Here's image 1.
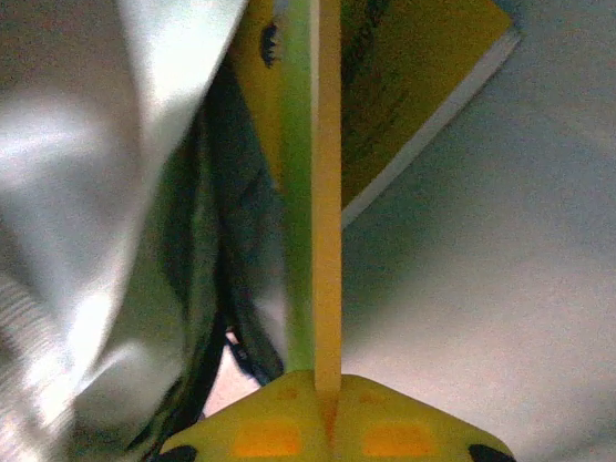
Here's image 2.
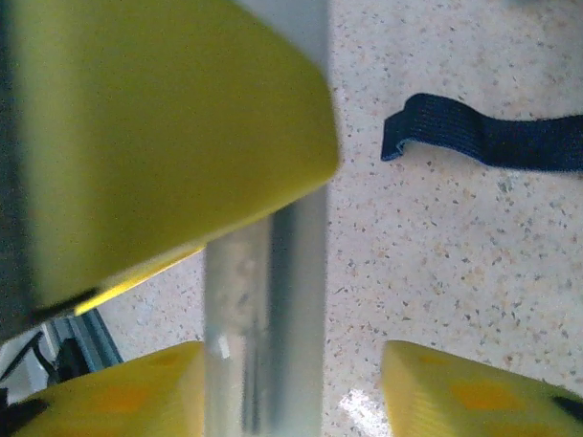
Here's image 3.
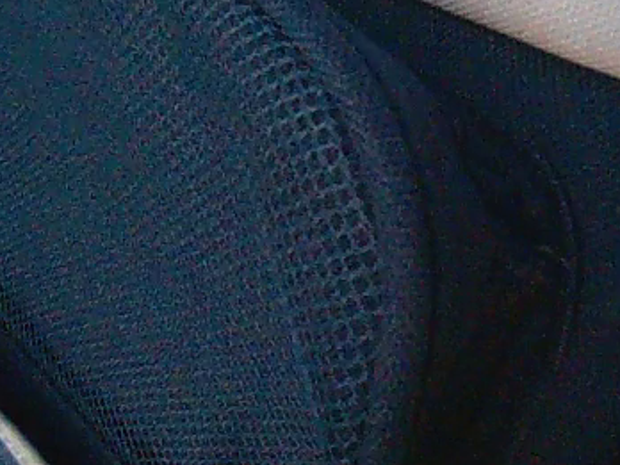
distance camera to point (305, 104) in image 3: 3.1 inches.
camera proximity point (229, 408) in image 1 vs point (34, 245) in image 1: Point (229, 408) in image 1.
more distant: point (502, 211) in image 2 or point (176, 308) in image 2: Point (176, 308) in image 2.
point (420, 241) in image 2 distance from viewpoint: 7.7 inches.
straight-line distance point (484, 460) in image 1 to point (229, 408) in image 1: 1.6 inches.
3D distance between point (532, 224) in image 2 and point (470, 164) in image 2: 1.6 inches.
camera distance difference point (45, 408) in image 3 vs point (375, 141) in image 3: 2.5 inches.
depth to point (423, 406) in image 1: 2.9 inches.
